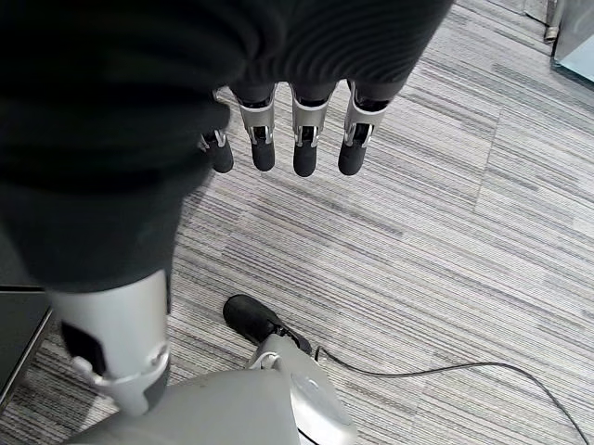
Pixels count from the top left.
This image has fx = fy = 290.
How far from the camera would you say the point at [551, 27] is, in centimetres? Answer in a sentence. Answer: Its depth is about 72.7 cm.
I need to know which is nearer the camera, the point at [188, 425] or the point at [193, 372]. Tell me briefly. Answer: Looks like the point at [188, 425].
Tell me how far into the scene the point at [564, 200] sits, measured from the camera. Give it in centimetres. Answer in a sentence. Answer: That's 65.7 cm.
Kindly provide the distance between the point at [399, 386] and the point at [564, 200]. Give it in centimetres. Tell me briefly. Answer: About 56.3 cm.
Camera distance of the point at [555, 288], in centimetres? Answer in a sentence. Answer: The point at [555, 288] sits about 61.0 cm away.
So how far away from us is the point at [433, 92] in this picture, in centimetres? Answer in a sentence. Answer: The depth is 69.4 cm.
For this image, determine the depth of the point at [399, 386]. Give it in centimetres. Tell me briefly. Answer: Around 54.7 cm.
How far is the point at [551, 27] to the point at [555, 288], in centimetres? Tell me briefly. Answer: approx 66.6 cm
